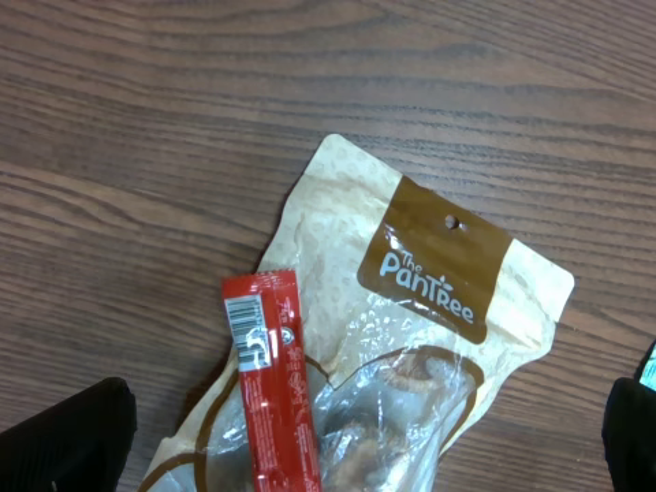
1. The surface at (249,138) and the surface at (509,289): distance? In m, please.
approximately 0.151 m
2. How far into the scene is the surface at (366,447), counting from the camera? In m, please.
approximately 0.206 m
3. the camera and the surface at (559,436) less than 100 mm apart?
no
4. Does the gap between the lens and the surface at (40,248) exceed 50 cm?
no
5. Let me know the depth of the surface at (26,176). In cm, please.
approximately 21.6 cm
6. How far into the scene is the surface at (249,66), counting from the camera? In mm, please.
approximately 221 mm
